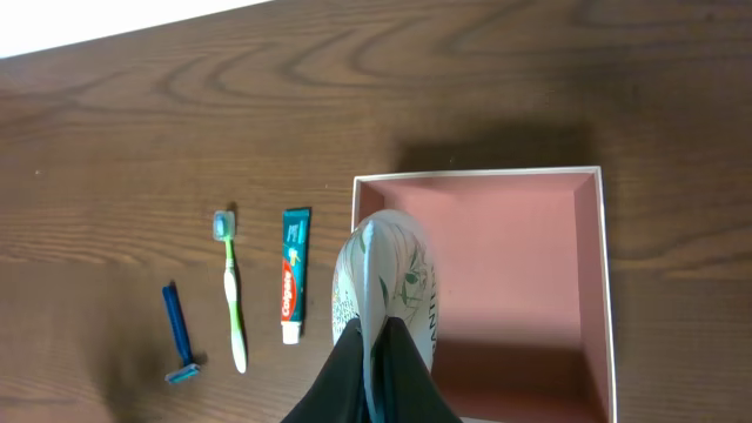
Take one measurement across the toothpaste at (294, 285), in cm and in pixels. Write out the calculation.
Physical size ≈ 14.6 cm
Opposite edges: (293, 343), (296, 210)
Apparent size = √((296 - 293)² + (343 - 210)²) = 133 px
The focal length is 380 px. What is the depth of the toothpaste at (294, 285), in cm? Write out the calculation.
Distance from the camera = focal length · physical size / apparent size = 380 · 14.6 / 133 = 41.7 cm
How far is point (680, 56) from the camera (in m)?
0.347
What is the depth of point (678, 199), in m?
0.332
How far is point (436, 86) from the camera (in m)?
0.414
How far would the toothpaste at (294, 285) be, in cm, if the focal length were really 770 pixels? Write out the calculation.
Distance from the camera = focal length · physical size / apparent size = 770 · 14.6 / 133 = 84.5 cm
